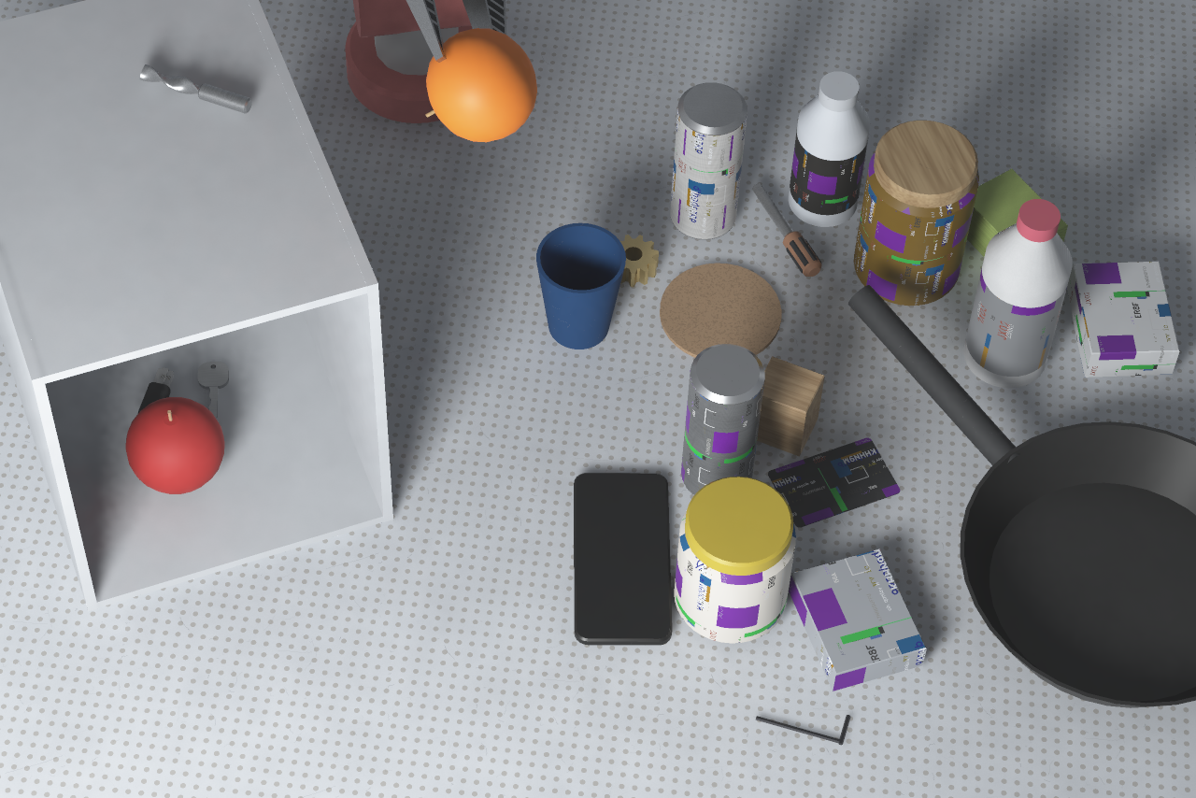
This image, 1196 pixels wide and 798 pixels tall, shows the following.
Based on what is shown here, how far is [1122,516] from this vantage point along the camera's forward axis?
201.5 centimetres

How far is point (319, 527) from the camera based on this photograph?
6.520 ft

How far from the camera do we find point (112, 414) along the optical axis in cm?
204.1

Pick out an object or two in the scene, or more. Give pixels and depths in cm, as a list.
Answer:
- gear [639, 261]: 212.7 cm
- card [833, 482]: 203.0 cm

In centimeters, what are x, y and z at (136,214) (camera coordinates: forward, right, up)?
(180.2, -30.5, 12.2)

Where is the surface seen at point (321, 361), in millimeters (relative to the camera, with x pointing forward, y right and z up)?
(2072, -210, 29)

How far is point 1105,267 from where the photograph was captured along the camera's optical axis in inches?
83.35

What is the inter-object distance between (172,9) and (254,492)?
358 millimetres

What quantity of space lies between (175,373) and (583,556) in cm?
34.9

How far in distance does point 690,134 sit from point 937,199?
0.635 feet

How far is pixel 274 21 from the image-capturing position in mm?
2288

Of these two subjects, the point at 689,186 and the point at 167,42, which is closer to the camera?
the point at 167,42

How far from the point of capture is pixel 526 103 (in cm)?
174.7

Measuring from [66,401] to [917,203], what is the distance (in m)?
0.654

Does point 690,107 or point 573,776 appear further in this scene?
point 690,107

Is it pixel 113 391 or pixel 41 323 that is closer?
pixel 41 323

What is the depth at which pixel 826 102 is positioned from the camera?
6.817ft

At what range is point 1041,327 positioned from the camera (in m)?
2.028
